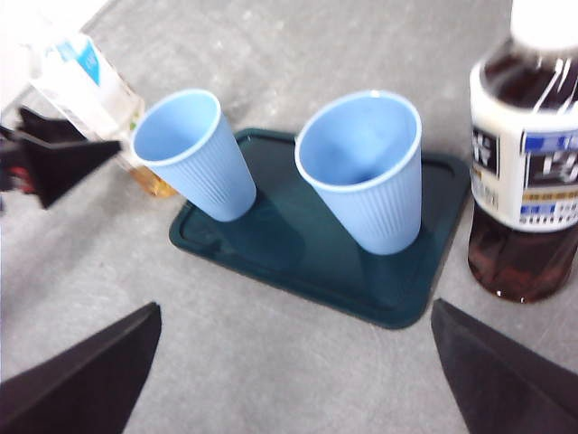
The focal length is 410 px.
The dark bottle at (524, 172) is the target; the vertical direction the tray at (271, 244) needs to travel in the image is up.
Horizontal side of the dark bottle at (524, 172) where the fingertips appear: left
the depth move for the tray at (271, 244) to reach the dark bottle at (524, 172), relative to the camera, is closer
The horizontal direction the dark bottle at (524, 172) must move in the image to reach the tray at (271, 244) is left.
